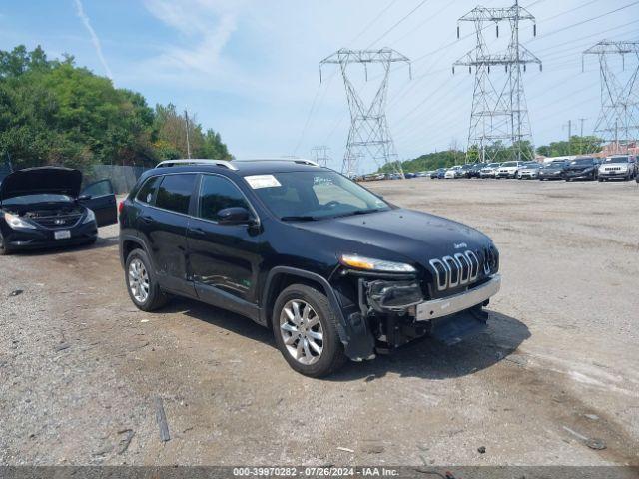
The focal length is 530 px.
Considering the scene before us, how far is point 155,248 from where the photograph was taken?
6.01m

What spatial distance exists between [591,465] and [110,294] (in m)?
6.19

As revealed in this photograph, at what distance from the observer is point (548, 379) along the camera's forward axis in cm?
420

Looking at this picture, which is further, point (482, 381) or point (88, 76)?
point (88, 76)

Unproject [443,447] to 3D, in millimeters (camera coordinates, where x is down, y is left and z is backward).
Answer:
(1293, -772, -3312)

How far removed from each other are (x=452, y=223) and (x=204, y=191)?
2.52 meters

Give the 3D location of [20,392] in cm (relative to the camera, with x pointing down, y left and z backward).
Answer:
(121, 235, -420)

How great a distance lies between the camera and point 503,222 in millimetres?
14086

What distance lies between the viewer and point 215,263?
5.12 meters

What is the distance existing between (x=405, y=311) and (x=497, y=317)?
2.24m

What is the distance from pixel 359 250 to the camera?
13.4 ft

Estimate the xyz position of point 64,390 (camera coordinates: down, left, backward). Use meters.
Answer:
(1.20, 2.02, -4.22)

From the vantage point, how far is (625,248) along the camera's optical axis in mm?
9797

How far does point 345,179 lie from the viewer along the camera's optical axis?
6.10m

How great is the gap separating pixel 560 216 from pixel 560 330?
35.3 ft

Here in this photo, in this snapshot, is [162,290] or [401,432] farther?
[162,290]

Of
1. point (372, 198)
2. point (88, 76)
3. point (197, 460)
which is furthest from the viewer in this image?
point (88, 76)

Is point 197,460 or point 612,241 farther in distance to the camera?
point 612,241

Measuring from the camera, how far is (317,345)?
13.9 feet

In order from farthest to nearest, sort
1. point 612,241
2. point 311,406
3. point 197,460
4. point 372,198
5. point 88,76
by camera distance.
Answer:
point 88,76, point 612,241, point 372,198, point 311,406, point 197,460

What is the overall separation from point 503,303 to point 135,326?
4.24 meters

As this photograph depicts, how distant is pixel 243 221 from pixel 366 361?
1.64m

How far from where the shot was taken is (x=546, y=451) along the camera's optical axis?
10.6 feet
